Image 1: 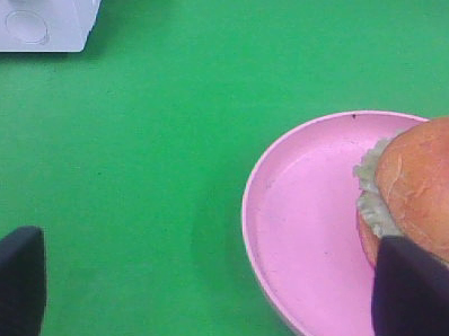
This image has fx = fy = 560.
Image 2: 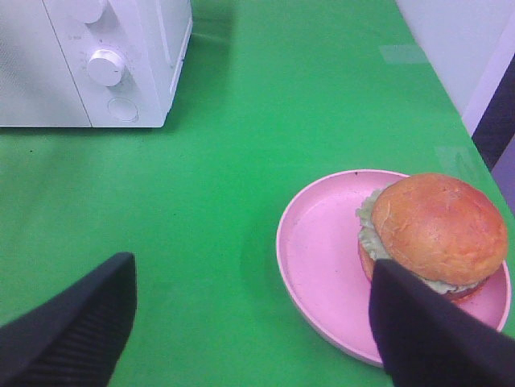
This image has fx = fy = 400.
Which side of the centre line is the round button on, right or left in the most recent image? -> left
